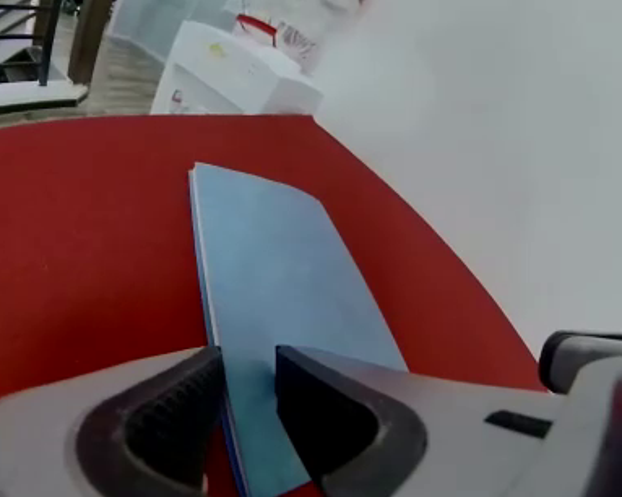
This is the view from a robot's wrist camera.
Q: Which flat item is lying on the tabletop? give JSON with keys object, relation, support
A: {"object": "thin booklet", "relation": "on", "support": "tabletop"}
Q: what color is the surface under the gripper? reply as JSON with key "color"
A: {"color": "red"}
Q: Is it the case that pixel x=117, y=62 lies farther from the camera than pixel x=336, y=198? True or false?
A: True
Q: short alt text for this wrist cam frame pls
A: Gripper over a light blue notebook on a red table
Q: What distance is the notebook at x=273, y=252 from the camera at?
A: 17.0 centimeters
